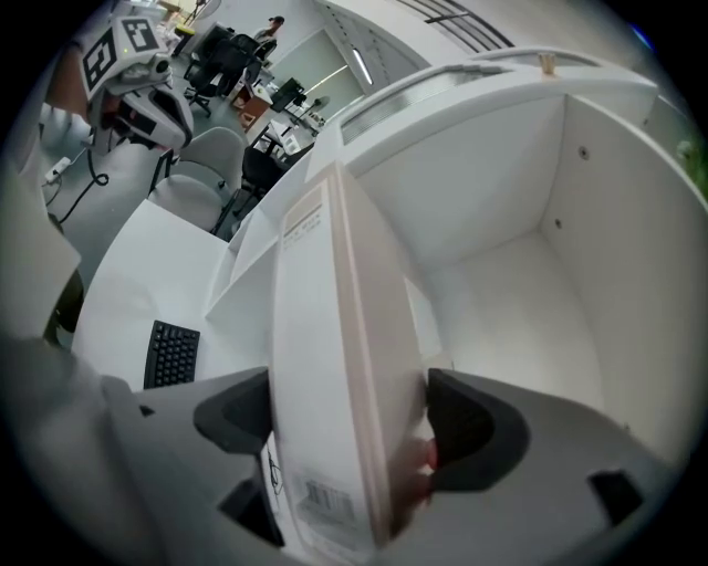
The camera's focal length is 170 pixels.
Question: Tell me: pixel x=243, y=200 or pixel x=466, y=238, which is nearer the camera?
(1) pixel x=466, y=238
(2) pixel x=243, y=200
Answer: (1) pixel x=466, y=238

Question: What's the distance from my viewpoint to pixel x=500, y=316?
(1) 13.5 inches
(2) 21.5 inches
(3) 5.3 inches
(4) 8.5 inches
Answer: (4) 8.5 inches

Question: Distance from pixel x=466, y=238 to pixel x=500, y=316?
(1) 0.5 inches
(2) 2.5 inches
(3) 5.4 inches
(4) 1.2 inches
Answer: (3) 5.4 inches

Question: In terms of distance to the camera, which is greater: pixel x=235, y=253 or pixel x=243, y=284?
(1) pixel x=235, y=253
(2) pixel x=243, y=284
Answer: (1) pixel x=235, y=253

Question: If I'm looking through this camera, how far away is pixel x=460, y=196?
(1) 3.1 inches
(2) 6.3 inches
(3) 12.8 inches
(4) 25.8 inches
Answer: (2) 6.3 inches

Question: Between pixel x=235, y=253 and pixel x=224, y=254, what's the distance?
(1) 0.9 inches
(2) 1.7 inches
(3) 3.1 inches
Answer: (2) 1.7 inches

